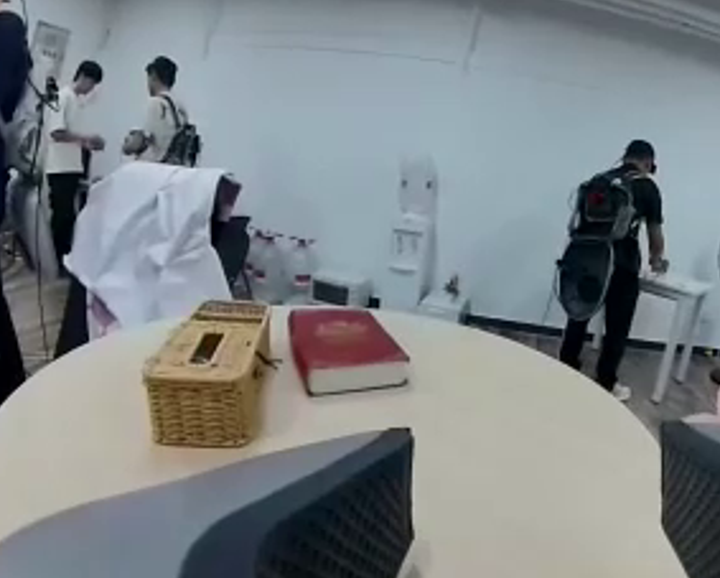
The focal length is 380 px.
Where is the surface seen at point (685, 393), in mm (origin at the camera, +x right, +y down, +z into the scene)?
(2067, 799, 1920)

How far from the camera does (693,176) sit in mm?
2205

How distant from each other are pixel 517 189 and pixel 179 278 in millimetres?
2542

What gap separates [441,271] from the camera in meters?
3.15

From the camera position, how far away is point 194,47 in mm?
3685

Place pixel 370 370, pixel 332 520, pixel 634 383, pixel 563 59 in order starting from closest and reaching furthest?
pixel 332 520 → pixel 370 370 → pixel 634 383 → pixel 563 59

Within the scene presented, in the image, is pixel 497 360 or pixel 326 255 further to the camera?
pixel 326 255

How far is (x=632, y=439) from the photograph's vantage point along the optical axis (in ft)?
1.66

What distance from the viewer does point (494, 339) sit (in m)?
0.94

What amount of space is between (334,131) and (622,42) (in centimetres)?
256.9

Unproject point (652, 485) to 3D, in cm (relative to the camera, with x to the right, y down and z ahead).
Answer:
(36.8, 29.3, 40.2)

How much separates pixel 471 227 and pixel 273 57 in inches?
94.67

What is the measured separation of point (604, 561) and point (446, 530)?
17.3 centimetres

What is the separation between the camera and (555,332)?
2.91 metres

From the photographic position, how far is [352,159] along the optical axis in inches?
128.09

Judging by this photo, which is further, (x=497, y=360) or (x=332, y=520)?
(x=497, y=360)

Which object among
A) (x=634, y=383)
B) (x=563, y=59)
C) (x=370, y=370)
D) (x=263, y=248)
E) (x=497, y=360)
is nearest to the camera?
(x=370, y=370)

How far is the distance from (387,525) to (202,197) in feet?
3.66

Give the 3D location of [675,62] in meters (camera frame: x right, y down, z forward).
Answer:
(2.414, -1.906, 2.072)

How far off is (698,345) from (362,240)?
3.09 meters

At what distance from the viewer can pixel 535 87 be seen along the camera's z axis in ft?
8.50

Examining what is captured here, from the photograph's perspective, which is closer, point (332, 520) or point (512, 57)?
point (332, 520)

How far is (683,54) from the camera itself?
2.03 m
